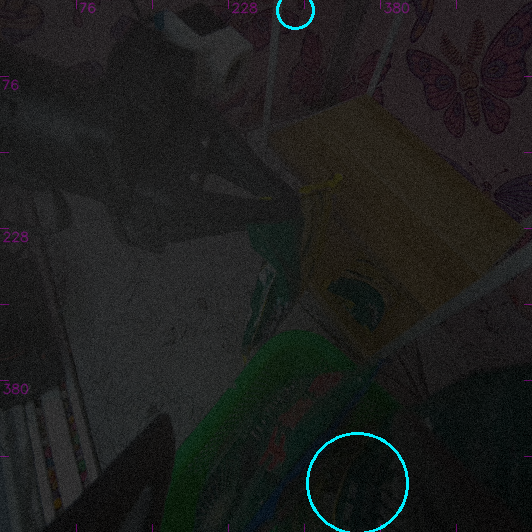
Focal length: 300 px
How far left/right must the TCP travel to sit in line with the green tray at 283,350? left by 0.2 inches
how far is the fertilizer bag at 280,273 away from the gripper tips 3.9 inches
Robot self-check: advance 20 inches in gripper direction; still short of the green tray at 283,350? no
